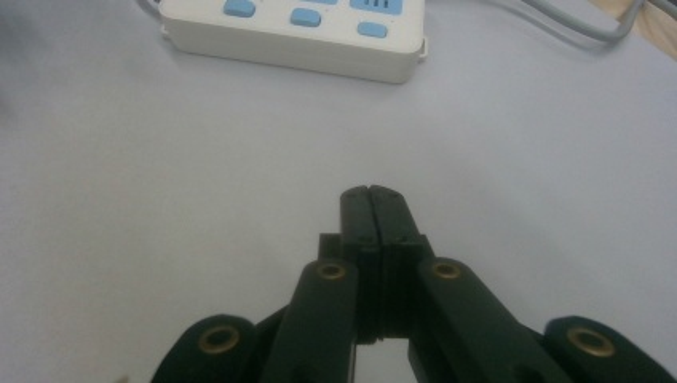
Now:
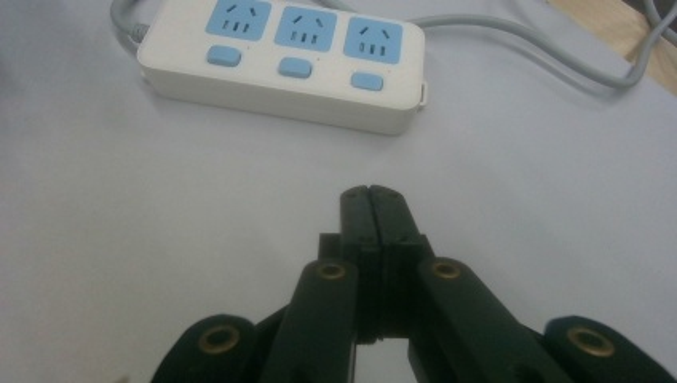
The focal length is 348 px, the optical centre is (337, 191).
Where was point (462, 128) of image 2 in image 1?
[461, 78]
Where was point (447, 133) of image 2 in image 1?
[448, 82]
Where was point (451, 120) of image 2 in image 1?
[451, 71]
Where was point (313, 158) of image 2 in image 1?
[323, 104]
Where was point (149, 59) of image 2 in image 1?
[170, 12]
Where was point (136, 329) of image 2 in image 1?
[162, 251]
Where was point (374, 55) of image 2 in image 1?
[378, 7]
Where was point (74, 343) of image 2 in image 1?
[106, 262]
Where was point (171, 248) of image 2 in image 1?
[193, 181]
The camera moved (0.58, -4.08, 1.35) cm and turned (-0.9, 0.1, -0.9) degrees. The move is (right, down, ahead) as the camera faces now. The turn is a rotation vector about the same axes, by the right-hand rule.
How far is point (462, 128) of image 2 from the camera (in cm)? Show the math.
Same point in image 1: (461, 78)
Lens distortion: small
With the camera's turn undone = (461, 78) rotated by (0.9, -0.1, 0.9) degrees = (463, 74)
Parallax in y = 74 − 128 = -54 px
Pixels from centre = 74 − 191 = -117 px
Depth = (focal length × move down − pixels from centre × move ahead) ÷ parallax = (348 × (-4.08) − (-117) × 1.35) ÷ (-54) = (-1419.84 − (-157.95)) ÷ (-54) = -1261.89 ÷ (-54) = 23.4 cm
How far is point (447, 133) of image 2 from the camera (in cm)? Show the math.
Same point in image 1: (448, 82)
Lens distortion: small
With the camera's turn undone = (448, 82) rotated by (0.9, -0.1, 0.9) degrees = (450, 78)
Parallax in y = 78 − 133 = -55 px
Pixels from centre = 78 − 191 = -113 px
Depth = (focal length × move down − pixels from centre × move ahead) ÷ parallax = (348 × (-4.08) − (-113) × 1.35) ÷ (-55) = (-1419.84 − (-152.55)) ÷ (-55) = -1267.29 ÷ (-55) = 23.0 cm
